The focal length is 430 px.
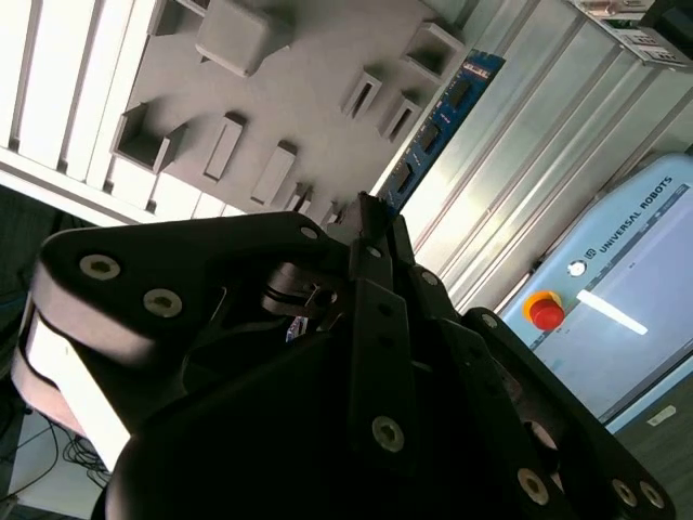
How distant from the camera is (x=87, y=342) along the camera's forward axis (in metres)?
0.071

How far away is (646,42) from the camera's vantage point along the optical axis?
0.284m

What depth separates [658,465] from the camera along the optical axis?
6.745 ft

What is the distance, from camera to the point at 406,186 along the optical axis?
0.520 feet

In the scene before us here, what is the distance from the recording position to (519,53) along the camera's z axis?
32.9cm

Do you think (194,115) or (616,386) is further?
(616,386)

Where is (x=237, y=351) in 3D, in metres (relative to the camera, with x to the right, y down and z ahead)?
(-0.025, 0.022, 0.098)

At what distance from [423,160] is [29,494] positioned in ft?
6.597

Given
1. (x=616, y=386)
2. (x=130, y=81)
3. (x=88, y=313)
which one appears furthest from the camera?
(x=616, y=386)

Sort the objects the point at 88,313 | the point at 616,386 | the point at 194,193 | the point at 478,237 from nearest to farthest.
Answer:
the point at 88,313, the point at 194,193, the point at 478,237, the point at 616,386

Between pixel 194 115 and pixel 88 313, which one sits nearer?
pixel 88 313

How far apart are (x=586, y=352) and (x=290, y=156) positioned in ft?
1.189

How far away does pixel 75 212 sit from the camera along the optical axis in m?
0.390

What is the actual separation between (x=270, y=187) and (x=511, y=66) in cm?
21.6

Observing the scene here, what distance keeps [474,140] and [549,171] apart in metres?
0.076

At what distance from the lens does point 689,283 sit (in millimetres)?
408

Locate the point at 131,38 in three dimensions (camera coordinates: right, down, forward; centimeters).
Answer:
(-16.1, -16.4, 32.0)

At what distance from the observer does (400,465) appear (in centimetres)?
6.5

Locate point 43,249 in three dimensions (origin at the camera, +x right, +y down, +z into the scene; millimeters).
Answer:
(-52, -1, 73)

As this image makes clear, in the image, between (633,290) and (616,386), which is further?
(616,386)

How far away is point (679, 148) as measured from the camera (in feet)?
1.206

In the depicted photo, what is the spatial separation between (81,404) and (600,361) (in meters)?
0.504

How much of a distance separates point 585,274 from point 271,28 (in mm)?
347
